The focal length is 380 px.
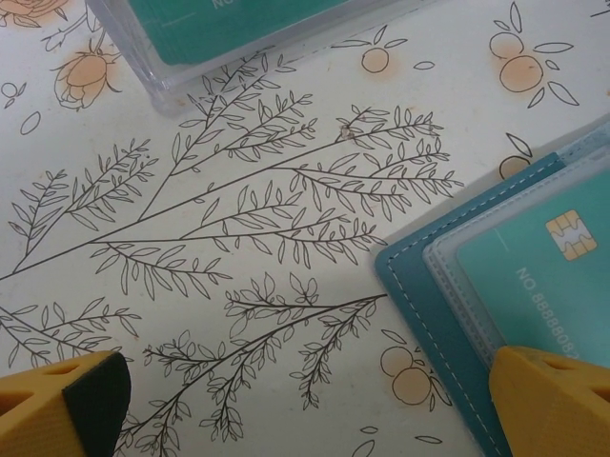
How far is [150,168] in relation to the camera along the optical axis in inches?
4.43

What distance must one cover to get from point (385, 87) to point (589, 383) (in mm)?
88

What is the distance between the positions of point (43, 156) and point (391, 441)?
0.131m

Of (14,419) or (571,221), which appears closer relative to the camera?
(14,419)

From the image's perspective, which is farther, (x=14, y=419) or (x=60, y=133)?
(x=60, y=133)

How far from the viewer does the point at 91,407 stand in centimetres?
8.0

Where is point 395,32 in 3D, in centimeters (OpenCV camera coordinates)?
(2.9, -6.0, 11.4)

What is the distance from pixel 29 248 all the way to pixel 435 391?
124mm

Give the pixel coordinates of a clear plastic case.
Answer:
(160, 81)

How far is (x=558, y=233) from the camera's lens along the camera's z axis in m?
0.096

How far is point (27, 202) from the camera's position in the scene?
0.113 meters

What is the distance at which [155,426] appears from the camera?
102 millimetres

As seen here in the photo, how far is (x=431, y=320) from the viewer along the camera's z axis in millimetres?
99

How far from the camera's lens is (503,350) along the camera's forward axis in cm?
8.8

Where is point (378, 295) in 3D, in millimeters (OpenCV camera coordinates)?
(22, 19, 104)

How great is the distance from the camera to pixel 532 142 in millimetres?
108

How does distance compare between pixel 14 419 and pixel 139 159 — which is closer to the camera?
pixel 14 419

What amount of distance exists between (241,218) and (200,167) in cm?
2.0
